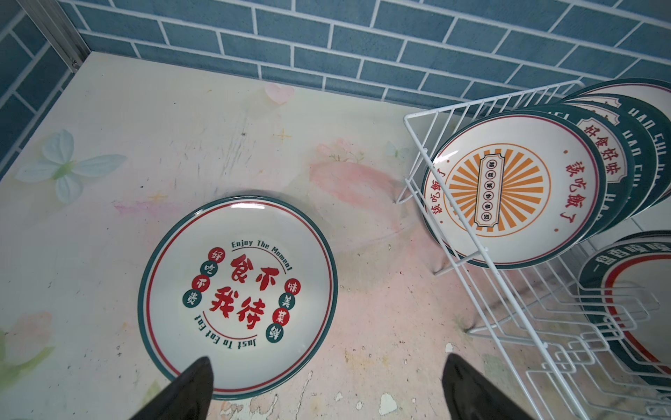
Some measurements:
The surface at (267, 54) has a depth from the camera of 17 inches.
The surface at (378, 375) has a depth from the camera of 11 inches.
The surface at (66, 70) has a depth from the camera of 16 inches.
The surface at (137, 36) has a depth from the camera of 16 inches.
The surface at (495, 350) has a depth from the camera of 12 inches.
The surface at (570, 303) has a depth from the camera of 13 inches.
